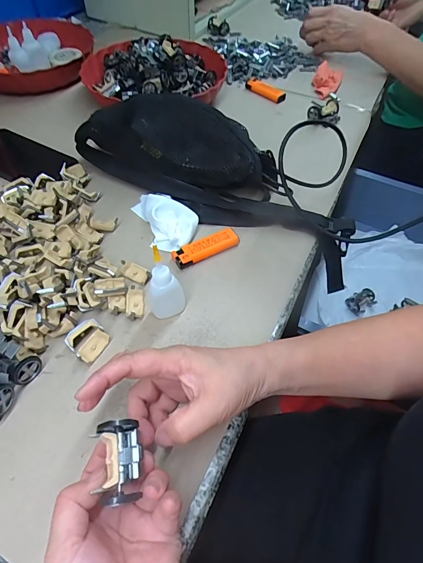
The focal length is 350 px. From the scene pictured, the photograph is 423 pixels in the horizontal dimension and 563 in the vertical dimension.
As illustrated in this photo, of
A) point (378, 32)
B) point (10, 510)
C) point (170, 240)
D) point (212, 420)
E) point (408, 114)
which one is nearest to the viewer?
point (212, 420)

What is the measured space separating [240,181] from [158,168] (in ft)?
0.356

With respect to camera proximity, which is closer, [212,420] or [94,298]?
[212,420]

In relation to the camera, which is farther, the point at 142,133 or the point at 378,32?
the point at 378,32

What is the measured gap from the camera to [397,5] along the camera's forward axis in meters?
0.780

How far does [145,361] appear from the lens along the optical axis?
0.249 m

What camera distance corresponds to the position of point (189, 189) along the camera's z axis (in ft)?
1.498

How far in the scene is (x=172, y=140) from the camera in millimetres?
432

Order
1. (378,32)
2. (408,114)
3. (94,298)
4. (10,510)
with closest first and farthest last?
(10,510)
(94,298)
(378,32)
(408,114)

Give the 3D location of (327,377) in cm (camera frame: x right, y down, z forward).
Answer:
(9.8, 8.2, 29.4)

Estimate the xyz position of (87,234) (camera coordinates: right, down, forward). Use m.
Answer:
(-0.149, -0.057, 0.418)

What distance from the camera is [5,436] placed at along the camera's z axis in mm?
293

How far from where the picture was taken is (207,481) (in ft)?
0.902

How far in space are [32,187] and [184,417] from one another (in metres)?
0.362

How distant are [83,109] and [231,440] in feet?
1.997

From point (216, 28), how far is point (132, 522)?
38.10 inches

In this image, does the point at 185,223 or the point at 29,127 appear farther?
the point at 29,127

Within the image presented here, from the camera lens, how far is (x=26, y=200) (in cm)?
41.7

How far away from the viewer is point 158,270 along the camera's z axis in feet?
1.040

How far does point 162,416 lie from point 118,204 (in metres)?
0.291

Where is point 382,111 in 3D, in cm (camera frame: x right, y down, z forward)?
(40.5, -40.2, 82.0)

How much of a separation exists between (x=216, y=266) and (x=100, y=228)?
0.497ft

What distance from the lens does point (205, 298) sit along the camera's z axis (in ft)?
1.236
